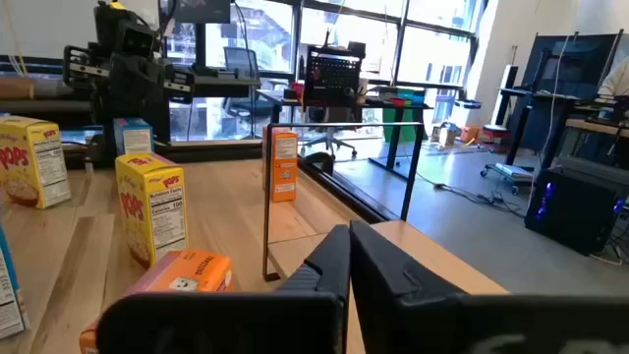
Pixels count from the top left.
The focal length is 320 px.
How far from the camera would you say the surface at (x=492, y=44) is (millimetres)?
4505 millimetres
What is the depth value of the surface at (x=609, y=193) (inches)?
84.0 inches
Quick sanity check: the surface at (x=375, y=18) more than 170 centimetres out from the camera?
yep
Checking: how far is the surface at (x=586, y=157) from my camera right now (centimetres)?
263.8 centimetres
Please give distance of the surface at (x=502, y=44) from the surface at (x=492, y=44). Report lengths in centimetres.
12.5 centimetres
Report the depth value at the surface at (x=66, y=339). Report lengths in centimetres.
27.3 centimetres
